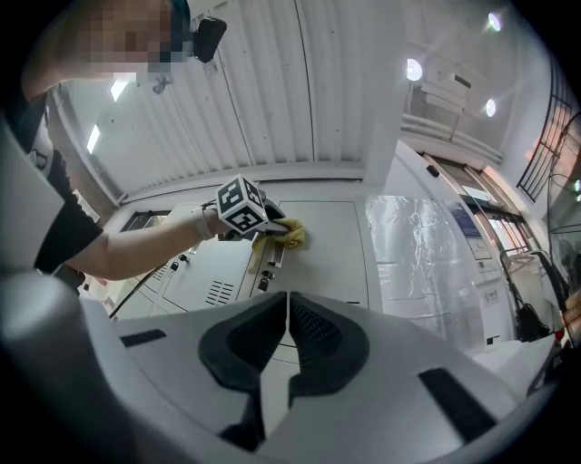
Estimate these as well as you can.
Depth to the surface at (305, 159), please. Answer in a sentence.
It's roughly 1388 mm from the lens.
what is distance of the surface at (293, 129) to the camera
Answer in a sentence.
The camera is 1159 mm from the surface at (293, 129).
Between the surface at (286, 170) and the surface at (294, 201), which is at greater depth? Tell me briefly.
Probably the surface at (286, 170).
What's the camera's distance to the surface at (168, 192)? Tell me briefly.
Estimated at 1927 mm.
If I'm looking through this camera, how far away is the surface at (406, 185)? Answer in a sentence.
That's 1157 mm.
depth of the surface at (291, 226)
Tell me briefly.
364 mm or so.
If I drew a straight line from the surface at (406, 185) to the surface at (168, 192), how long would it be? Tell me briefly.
About 3478 mm apart.
